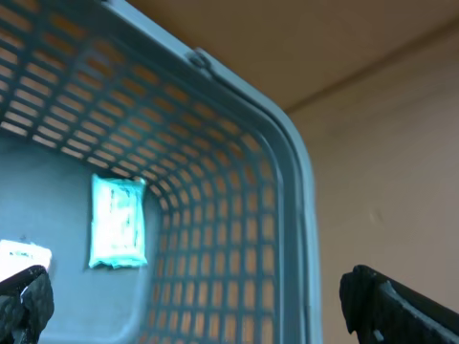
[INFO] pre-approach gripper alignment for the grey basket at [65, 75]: Left 12.8cm, up 2.7cm
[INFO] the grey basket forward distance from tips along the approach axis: 23.1cm
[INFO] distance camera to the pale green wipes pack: 41.2cm
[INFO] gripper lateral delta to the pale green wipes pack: Left 11.0cm
